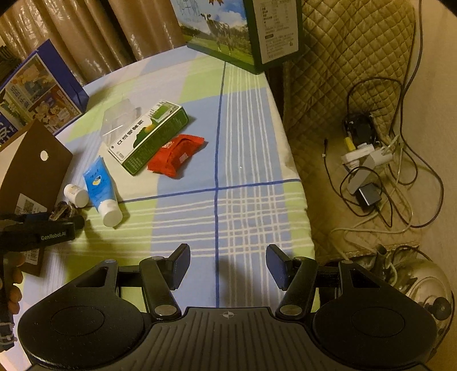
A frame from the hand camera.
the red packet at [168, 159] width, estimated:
34 millimetres
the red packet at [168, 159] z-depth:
243 millimetres
